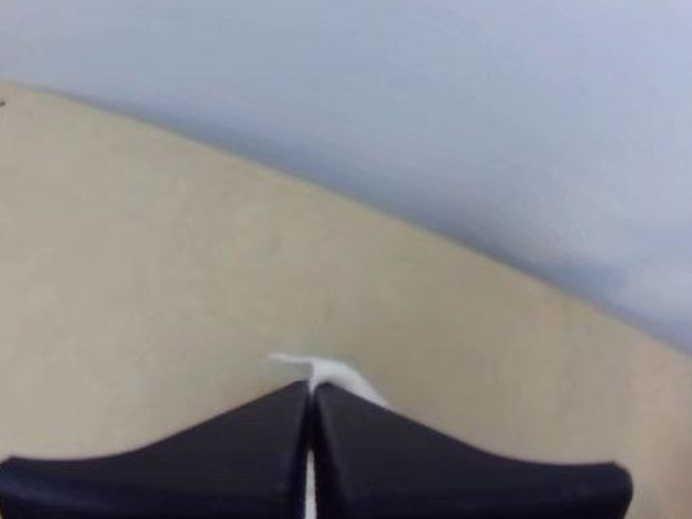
depth of the spot at (669,462)
16 in
From where this photo was taken, how far away is the spot at (49,179)?
12 in
How far is the spot at (259,180) from me, looking through this camera?
15 in
